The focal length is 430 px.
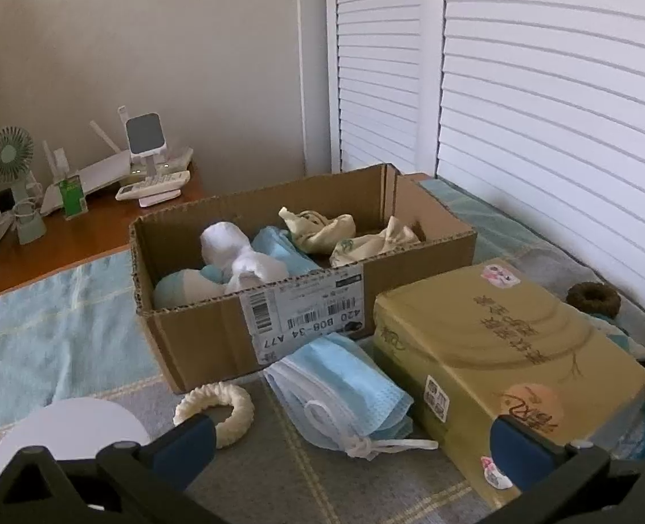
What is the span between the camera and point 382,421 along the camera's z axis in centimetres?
19.7

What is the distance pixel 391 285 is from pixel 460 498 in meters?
0.140

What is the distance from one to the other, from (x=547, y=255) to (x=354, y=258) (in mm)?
188

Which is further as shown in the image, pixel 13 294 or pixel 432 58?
pixel 432 58

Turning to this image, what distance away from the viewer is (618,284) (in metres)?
0.334

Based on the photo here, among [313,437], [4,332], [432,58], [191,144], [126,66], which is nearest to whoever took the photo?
[313,437]

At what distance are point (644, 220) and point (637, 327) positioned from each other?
0.320ft

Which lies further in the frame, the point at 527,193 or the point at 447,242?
the point at 527,193

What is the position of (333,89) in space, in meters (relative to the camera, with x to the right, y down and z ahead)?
(0.019, -0.405, 0.935)

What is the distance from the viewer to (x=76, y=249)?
0.580 m

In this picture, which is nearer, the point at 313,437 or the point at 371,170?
the point at 313,437

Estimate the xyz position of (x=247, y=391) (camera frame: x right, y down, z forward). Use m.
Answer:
(-0.048, 0.080, 0.254)

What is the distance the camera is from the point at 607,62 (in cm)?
28.5

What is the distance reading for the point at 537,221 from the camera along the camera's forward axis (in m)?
0.427

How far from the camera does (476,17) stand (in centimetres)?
42.2

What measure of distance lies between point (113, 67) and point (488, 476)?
37.92 inches

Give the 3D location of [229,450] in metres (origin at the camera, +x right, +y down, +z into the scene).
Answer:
(-0.054, 0.105, 0.219)

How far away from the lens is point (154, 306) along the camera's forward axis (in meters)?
0.266

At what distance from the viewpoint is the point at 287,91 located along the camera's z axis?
37.64 inches

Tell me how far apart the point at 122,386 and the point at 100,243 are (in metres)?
0.398

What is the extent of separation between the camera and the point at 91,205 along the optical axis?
0.727 metres

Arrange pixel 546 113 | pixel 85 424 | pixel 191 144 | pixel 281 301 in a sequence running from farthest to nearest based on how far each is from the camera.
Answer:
pixel 191 144, pixel 546 113, pixel 281 301, pixel 85 424

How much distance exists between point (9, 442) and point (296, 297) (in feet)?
0.584
